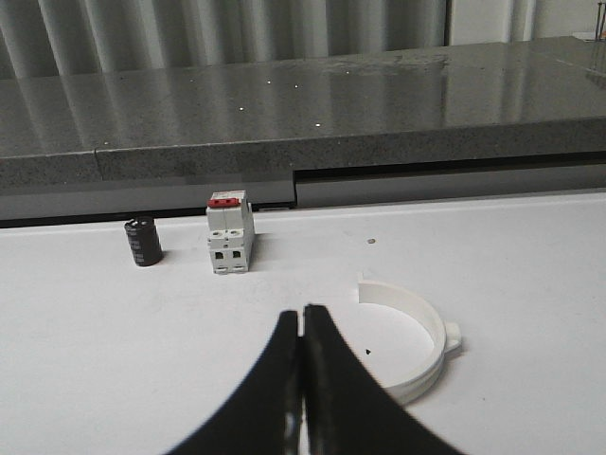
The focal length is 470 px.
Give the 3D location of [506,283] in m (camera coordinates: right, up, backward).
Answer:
(0.187, -0.061, -0.426)

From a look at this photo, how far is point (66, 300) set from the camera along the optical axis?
17.91 inches

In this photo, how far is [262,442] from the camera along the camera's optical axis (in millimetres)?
63

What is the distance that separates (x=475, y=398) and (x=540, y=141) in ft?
1.14

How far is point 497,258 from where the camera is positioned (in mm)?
463

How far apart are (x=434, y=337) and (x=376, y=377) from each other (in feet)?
0.19

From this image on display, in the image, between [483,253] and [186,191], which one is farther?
[186,191]

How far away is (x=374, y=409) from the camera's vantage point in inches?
2.79

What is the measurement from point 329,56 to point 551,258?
77.2 cm

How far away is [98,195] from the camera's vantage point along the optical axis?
58.3 centimetres

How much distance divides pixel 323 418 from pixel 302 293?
1.188ft

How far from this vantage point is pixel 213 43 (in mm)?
1079

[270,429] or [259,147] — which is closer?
[270,429]

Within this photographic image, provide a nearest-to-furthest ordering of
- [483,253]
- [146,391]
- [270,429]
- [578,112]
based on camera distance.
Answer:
[270,429] < [146,391] < [483,253] < [578,112]

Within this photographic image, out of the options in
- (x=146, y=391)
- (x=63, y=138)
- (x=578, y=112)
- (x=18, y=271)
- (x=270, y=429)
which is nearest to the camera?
(x=270, y=429)

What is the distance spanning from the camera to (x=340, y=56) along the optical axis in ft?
3.53

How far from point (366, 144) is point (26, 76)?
0.96 meters

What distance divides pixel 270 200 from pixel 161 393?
0.29 m

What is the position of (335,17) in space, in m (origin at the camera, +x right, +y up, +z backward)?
(0.081, 0.448, -1.058)

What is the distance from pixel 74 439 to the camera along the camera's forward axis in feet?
1.02

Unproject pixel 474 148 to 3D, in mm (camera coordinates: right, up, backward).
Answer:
(204, 80, -547)

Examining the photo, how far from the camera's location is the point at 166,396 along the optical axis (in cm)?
33.9
